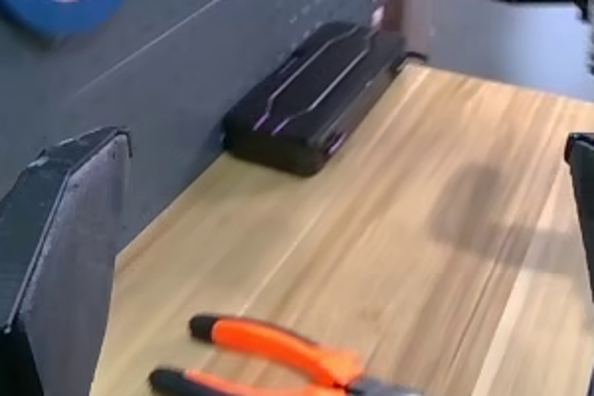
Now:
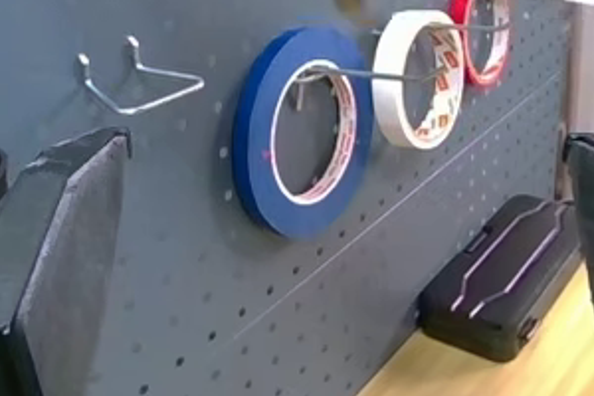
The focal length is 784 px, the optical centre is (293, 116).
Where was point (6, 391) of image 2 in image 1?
on the gripper
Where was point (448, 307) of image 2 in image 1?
[252, 127]
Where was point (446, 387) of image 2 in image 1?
[248, 202]
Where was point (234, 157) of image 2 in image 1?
out of view
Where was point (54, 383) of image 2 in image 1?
on the gripper
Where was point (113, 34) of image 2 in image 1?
out of view
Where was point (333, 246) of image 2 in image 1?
[112, 55]
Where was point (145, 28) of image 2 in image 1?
out of view
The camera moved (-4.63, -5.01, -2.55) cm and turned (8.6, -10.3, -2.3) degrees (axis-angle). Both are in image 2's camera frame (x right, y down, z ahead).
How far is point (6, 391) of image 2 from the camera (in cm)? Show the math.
In image 1: it moves with the camera, so can't triangulate
Depth ≈ 8.6 cm
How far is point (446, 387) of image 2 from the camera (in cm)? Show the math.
In image 1: (248, 202)
Lens distortion: small
With the camera's turn undone = (248, 202) rotated by (-8.6, 10.3, 2.3) degrees = (384, 326)
Parallax in x = 384 − 446 = -62 px
Pixels from centre = 384 − 293 = 91 px
Depth = (focal length × move right − pixels from centre × move ahead) ÷ parallax = (784 × (-4.63) − 91 × (-2.55)) ÷ (-62) = (-3629.92 − (-232.05)) ÷ (-62) = -3397.87 ÷ (-62) = 54.8 cm
